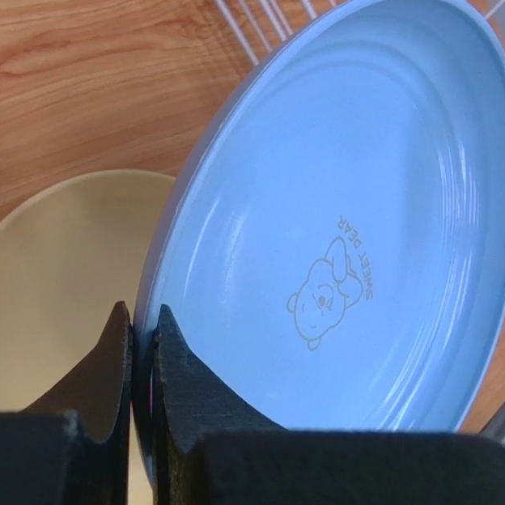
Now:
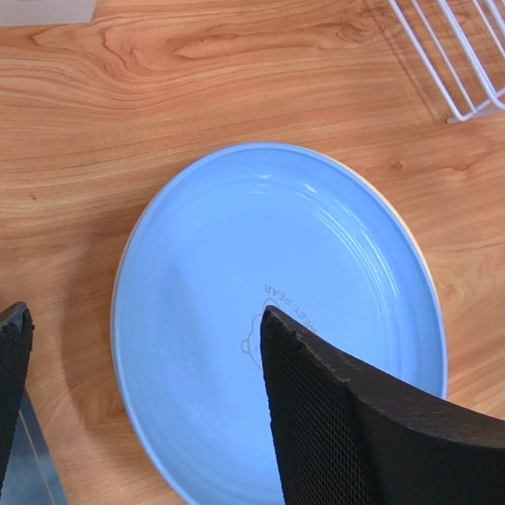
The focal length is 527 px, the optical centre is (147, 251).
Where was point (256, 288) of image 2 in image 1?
hidden
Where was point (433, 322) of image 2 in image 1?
hidden
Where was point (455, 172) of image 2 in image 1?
hidden
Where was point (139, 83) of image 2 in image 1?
out of view
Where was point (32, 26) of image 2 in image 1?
out of view
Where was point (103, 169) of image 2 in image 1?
out of view
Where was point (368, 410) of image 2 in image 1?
on the gripper
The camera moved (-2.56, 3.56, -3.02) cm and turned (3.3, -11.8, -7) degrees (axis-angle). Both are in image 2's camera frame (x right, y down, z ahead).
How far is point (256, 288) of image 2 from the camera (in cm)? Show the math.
Same point in image 1: hidden, so can't triangulate
Estimated depth ~ 28.8 cm
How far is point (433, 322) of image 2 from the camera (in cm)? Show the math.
Same point in image 1: hidden, so can't triangulate
Estimated depth ~ 30.2 cm
